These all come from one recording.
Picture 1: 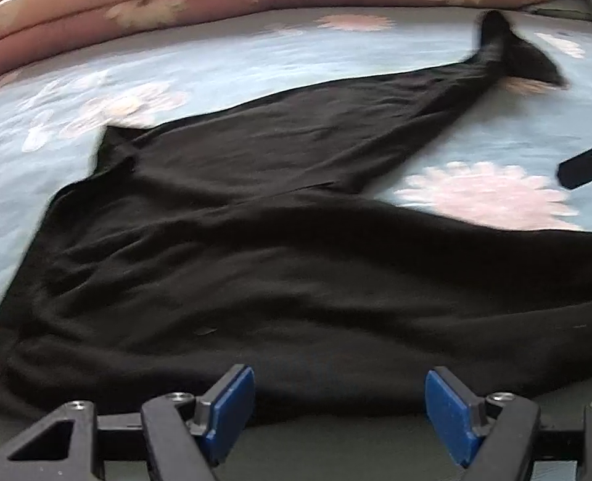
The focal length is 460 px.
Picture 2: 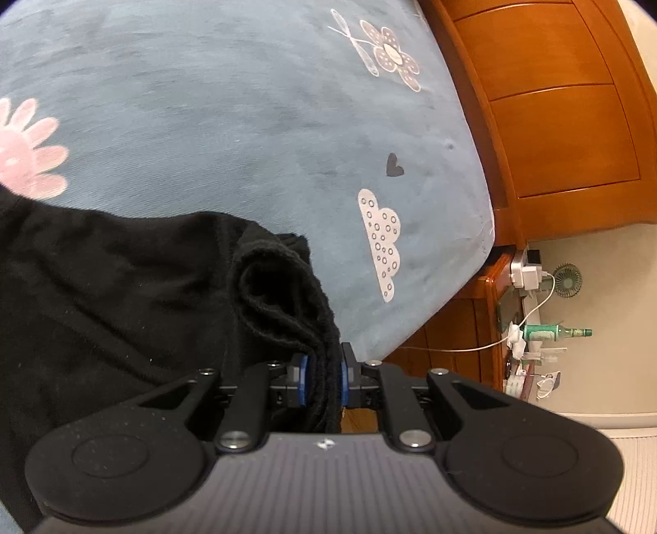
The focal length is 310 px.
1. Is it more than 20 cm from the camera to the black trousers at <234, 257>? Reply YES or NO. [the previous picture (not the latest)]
YES
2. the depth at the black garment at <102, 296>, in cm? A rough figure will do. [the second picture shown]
The estimated depth of the black garment at <102, 296> from the camera is 14 cm.
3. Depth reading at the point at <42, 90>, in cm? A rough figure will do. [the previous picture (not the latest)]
The camera sees the point at <42, 90> at a depth of 66 cm.
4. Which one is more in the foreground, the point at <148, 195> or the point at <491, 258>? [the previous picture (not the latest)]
The nearer to the camera, of the point at <148, 195> and the point at <491, 258>, is the point at <491, 258>.
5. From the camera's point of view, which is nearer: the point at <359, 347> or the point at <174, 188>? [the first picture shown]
The nearer to the camera, of the point at <359, 347> and the point at <174, 188>, is the point at <359, 347>.
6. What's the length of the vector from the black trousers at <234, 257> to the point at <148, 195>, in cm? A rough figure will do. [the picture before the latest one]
The distance from the black trousers at <234, 257> to the point at <148, 195> is 11 cm.
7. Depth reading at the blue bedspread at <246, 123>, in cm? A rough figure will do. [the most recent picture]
The depth of the blue bedspread at <246, 123> is 23 cm.
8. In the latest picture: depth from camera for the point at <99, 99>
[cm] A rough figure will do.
From the lens, the point at <99, 99> is about 14 cm away.
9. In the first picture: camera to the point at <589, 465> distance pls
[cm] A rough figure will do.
The point at <589, 465> appears at a camera distance of 6 cm.
